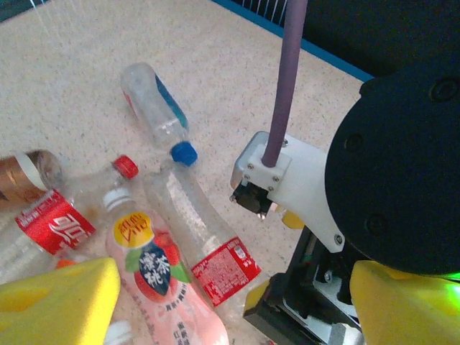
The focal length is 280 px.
Compute the distance along the gripper's forward axis from the finger tips to the red label at (x=226, y=272). About 5.2 inches.
How far apart sideways are the gripper tips and the red label at (x=226, y=272), and in what direction? 0.3 inches to the left.
How far away does the blue cap at (x=184, y=153) sit from the point where this was shot? About 14.0 inches.
Is the closest approach of the TCP's axis to the blue cap at (x=184, y=153) within 1.5 inches? Answer yes or no. No.
How much more forward travel do the fingers need to be level with the pink peach-tea bottle at (x=155, y=280)? About 4.5 inches.
To get the tool pointing straight at the pink peach-tea bottle at (x=155, y=280), which way do I go and by how much? 2.8 inches to the left and 5.3 inches down.
